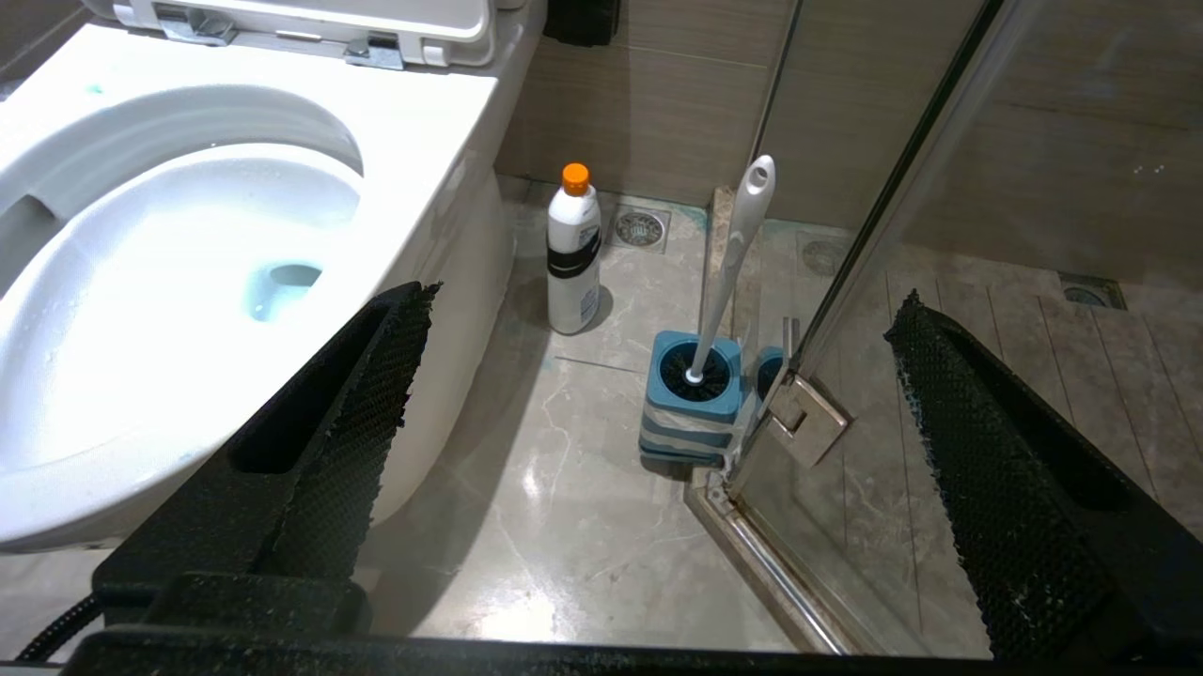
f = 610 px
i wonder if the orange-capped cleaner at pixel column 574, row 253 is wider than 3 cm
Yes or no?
Yes.
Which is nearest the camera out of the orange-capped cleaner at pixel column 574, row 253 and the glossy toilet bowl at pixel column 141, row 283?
glossy toilet bowl
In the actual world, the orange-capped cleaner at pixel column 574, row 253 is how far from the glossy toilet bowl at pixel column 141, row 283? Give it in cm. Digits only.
44.7
